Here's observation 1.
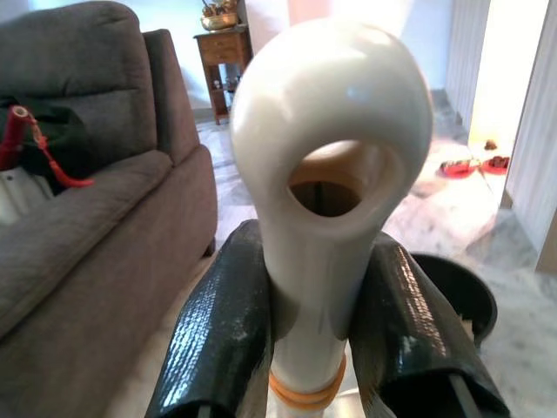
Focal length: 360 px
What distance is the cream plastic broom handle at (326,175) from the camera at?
6.5 centimetres.
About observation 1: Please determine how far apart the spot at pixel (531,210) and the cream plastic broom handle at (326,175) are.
134.5 centimetres.
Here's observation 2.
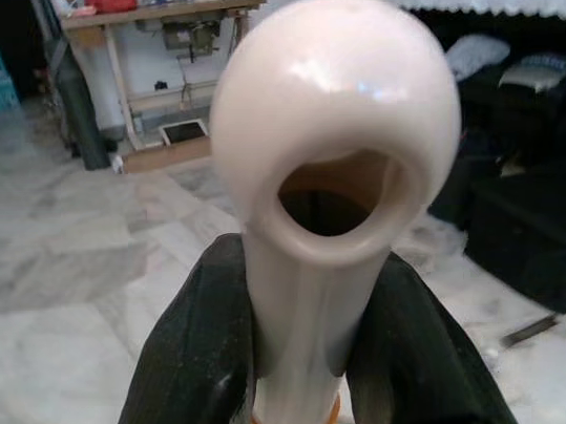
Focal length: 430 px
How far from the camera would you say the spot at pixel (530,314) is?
110.7 centimetres.
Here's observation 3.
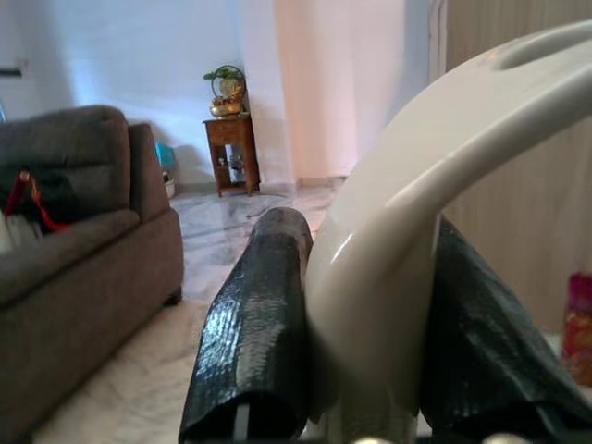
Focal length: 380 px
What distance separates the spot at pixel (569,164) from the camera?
101.8 centimetres.
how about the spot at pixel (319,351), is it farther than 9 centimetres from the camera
Nope.
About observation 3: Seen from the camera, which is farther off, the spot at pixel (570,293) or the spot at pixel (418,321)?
The spot at pixel (570,293).
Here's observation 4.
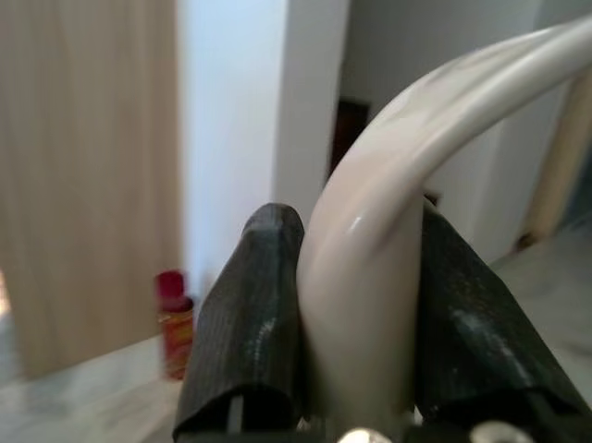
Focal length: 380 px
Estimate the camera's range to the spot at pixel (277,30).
69.6 centimetres.
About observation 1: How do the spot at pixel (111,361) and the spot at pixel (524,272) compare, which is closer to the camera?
The spot at pixel (111,361).
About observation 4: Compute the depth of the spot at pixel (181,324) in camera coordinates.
94.6 centimetres.
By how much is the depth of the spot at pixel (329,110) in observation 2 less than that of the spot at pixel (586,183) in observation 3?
95.2 centimetres.
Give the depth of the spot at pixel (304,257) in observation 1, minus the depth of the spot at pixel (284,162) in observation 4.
-70.7 centimetres.
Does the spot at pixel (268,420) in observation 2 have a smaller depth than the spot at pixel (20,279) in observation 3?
Yep.
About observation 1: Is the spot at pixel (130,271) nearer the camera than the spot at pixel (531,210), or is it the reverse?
The spot at pixel (130,271).
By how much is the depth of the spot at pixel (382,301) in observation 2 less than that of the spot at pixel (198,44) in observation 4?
77.7 centimetres.
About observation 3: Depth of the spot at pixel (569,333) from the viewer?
100.3 centimetres.
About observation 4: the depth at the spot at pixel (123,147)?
92.7 centimetres.
